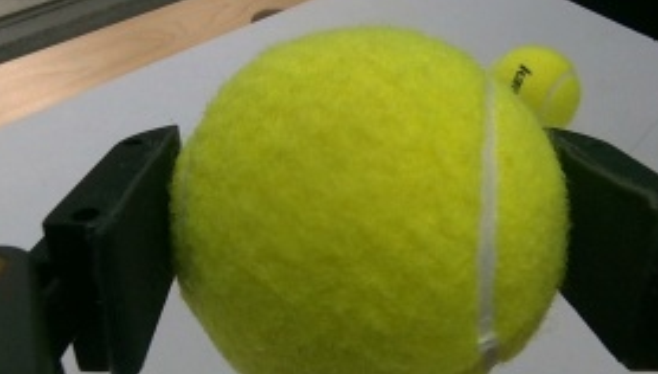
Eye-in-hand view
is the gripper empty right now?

no, it's got something between its jaws.

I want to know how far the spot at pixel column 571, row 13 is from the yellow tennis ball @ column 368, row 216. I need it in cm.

About 54.1 centimetres.

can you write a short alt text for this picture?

a dark gripper holds a yellow tennis ball, with another ball on the pale surface behind it.

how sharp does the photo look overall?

a bit soft and grainy

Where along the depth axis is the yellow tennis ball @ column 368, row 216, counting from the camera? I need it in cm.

About 7.0 centimetres.

